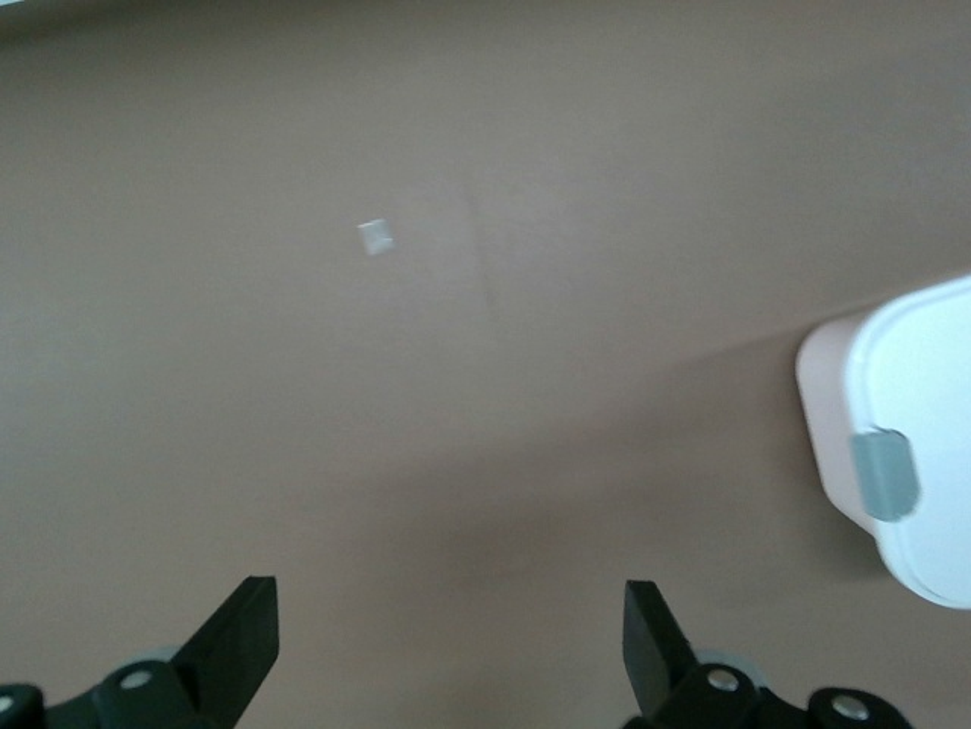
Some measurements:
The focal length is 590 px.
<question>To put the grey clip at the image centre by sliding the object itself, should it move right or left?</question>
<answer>Left.</answer>
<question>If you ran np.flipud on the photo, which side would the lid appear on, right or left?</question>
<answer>Right.</answer>
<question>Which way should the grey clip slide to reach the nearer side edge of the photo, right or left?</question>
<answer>Right.</answer>
